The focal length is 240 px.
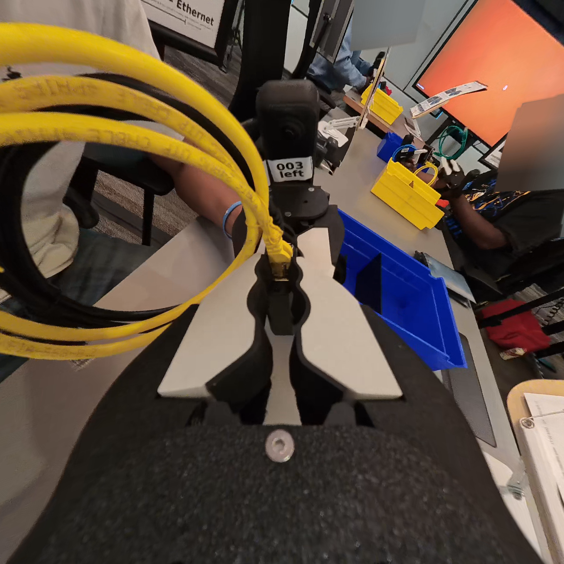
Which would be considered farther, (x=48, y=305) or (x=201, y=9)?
(x=201, y=9)

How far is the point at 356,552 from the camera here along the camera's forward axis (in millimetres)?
37

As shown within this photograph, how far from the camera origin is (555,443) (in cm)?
28.5

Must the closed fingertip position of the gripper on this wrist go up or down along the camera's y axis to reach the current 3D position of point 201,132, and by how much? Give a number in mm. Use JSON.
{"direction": "up", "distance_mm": 38}

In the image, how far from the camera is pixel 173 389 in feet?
0.21

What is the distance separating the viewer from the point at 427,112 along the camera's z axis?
1788 mm

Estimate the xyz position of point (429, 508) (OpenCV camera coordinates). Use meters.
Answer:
(0.026, 0.040, 0.041)

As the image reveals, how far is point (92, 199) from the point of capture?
1.12 metres

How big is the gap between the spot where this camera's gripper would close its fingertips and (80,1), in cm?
32.6

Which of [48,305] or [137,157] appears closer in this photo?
[48,305]

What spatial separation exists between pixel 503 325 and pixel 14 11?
2.91 m

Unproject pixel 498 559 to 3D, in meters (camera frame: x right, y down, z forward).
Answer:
(0.033, 0.043, 0.036)

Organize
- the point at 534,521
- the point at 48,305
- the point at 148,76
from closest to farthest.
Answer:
the point at 148,76, the point at 48,305, the point at 534,521

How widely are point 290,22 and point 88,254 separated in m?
5.15

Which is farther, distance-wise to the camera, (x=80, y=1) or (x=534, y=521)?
(x=534, y=521)

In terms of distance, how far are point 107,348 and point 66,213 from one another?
1.435 feet

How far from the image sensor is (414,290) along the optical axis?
538 mm

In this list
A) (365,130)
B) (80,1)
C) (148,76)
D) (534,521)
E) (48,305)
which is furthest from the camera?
(365,130)

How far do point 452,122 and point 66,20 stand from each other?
3977 mm

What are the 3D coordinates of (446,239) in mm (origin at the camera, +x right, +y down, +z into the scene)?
(806, -209, 1158)

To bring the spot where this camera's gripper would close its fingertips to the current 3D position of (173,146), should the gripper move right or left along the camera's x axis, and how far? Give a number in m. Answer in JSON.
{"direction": "left", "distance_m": 0.032}

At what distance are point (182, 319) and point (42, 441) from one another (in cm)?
24.4

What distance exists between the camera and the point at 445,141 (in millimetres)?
3677

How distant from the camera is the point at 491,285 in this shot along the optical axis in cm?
113.8

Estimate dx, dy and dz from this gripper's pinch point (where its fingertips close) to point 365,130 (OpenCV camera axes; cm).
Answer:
(55.6, -99.8, 143.0)

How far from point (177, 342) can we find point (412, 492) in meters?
0.07

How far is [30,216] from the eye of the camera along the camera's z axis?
301 mm
